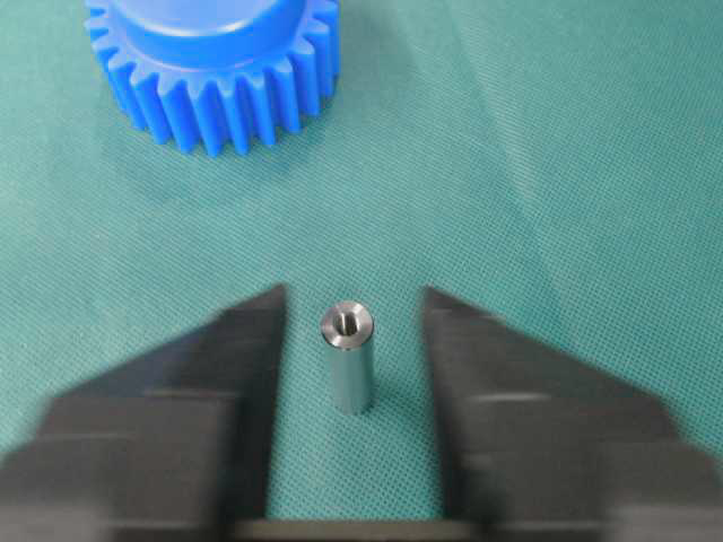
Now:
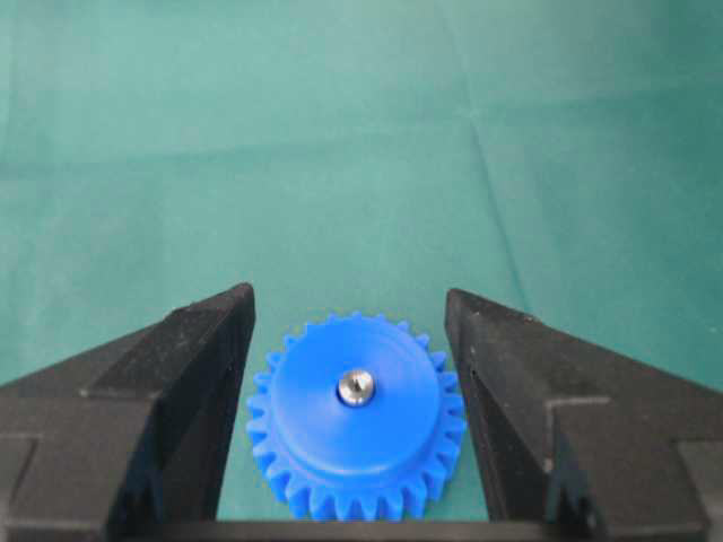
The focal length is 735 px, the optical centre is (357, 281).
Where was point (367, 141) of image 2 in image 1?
out of view
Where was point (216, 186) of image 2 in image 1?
out of view
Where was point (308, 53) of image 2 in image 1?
out of view
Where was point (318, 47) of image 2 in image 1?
out of view
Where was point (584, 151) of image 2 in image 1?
out of view
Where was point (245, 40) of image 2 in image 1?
out of view
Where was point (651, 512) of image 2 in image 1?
on the gripper
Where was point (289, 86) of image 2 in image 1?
out of view
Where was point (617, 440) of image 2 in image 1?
on the gripper
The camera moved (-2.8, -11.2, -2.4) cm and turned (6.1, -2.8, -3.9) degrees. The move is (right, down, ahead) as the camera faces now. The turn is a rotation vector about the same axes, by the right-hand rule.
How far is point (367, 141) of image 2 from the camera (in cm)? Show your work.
In image 1: out of view, so can't triangulate
Depth by eye ≈ 37.1 cm
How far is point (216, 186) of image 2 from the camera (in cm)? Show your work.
In image 1: out of view, so can't triangulate
Depth by eye ≈ 35.8 cm
